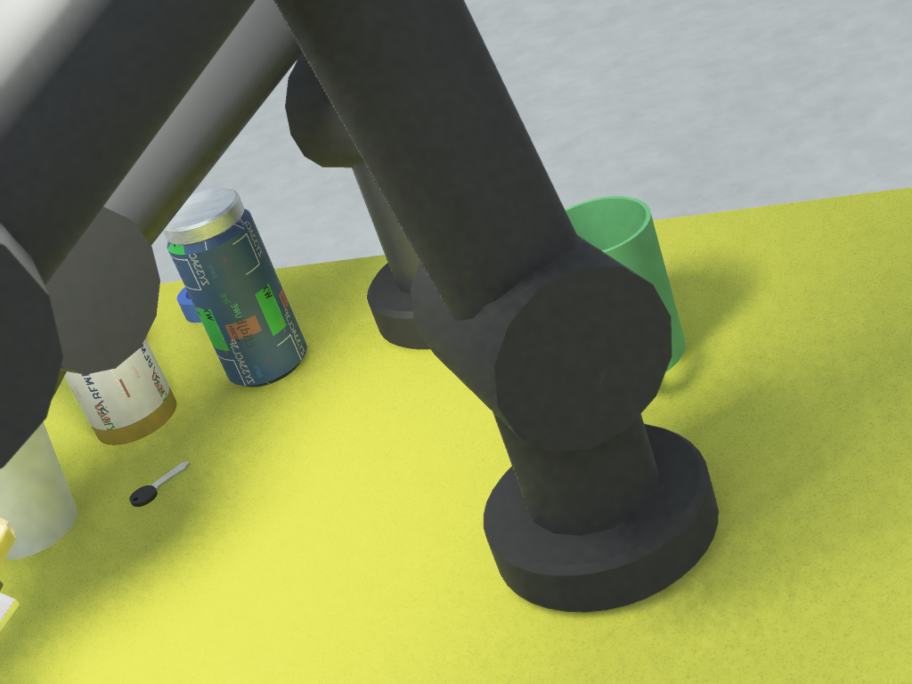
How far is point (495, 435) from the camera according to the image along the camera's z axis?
96.2 cm

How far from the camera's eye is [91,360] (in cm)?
79.5

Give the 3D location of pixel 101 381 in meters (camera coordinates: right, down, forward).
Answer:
(-0.264, 0.030, 1.074)

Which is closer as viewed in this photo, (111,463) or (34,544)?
(34,544)

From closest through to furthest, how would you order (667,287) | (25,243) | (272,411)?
(25,243) → (667,287) → (272,411)

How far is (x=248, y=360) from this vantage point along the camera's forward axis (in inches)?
43.08

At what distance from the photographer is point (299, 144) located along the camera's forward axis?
3.424ft

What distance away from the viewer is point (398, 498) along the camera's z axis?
0.94m

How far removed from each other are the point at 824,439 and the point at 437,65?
0.36 m

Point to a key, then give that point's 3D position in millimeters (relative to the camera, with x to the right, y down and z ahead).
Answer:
(151,491), at (-217, 106, 1029)

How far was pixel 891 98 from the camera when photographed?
2579 mm

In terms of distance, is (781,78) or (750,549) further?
(781,78)

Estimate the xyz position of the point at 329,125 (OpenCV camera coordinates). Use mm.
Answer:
(-89, -152, 1013)

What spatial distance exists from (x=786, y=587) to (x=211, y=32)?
1.380ft

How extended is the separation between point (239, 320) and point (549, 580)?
1.277 ft

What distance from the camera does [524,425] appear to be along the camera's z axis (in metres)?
0.72

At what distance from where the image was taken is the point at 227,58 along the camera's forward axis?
2.882 ft

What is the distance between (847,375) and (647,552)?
8.37 inches
